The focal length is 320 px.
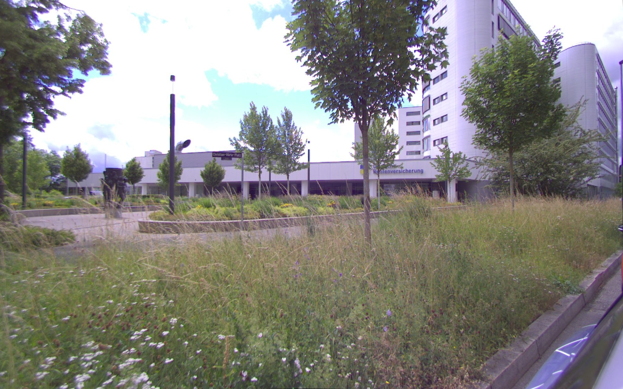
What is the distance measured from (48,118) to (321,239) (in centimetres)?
1096

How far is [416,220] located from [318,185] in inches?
1981

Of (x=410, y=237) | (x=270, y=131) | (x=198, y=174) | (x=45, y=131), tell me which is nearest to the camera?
(x=410, y=237)

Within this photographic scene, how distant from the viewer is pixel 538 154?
17.3 meters

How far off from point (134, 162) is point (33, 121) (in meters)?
28.2

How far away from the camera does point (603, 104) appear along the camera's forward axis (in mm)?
68460

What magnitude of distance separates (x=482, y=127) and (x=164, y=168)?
102 ft

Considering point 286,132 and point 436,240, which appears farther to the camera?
point 286,132

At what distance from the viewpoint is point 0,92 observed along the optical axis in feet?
29.7

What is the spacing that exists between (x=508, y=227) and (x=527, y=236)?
0.40m

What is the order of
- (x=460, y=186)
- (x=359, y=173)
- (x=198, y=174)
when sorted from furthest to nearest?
1. (x=198, y=174)
2. (x=460, y=186)
3. (x=359, y=173)

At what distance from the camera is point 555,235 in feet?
23.6

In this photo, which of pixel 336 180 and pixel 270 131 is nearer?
pixel 270 131

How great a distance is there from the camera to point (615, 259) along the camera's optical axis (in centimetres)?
671

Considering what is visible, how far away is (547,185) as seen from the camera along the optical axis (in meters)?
19.4

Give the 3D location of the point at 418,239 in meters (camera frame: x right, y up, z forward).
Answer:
(2.56, -1.08, 7.41)

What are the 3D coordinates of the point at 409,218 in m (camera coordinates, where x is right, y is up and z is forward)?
(2.48, -0.64, 7.83)

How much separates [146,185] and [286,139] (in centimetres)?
4258

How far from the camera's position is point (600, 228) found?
888cm

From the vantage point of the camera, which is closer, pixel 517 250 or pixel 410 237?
pixel 517 250

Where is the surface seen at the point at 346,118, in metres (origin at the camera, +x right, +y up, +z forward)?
(0.78, 1.38, 6.40)

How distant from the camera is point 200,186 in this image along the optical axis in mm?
56720

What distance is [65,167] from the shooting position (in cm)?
3056
